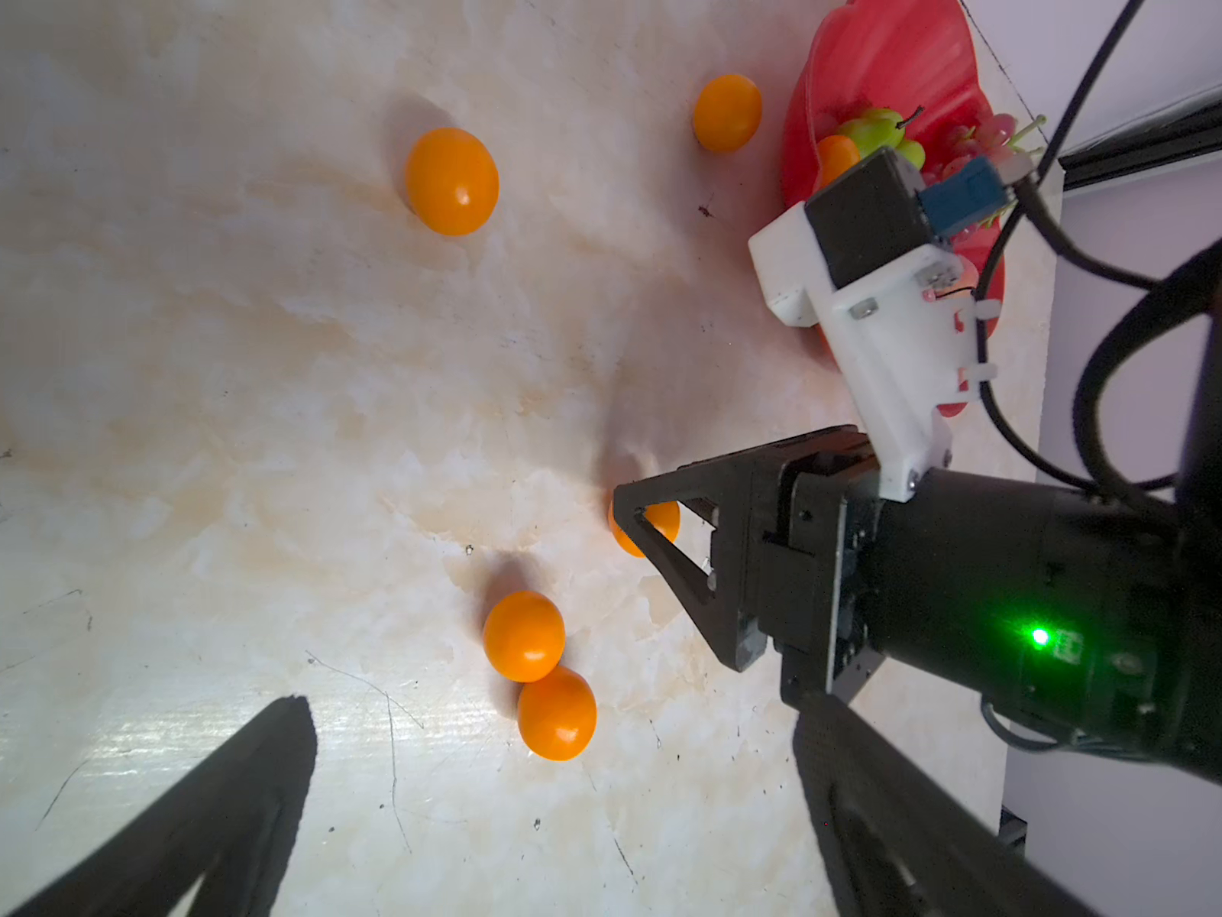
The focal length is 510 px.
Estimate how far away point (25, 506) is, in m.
0.14
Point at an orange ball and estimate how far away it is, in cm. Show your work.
Location: (554, 704)
Opposite edges: (522, 737), (593, 696)
Span in pixels = sqrt((593 - 522)^2 + (737 - 696)^2) = 82 px
Real span: about 3.2 cm
Distance = focal length * real span / span in pixels = 510 * 3.2 / 82 = 19.9 cm
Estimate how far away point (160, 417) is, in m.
0.15
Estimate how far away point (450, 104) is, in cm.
19.9
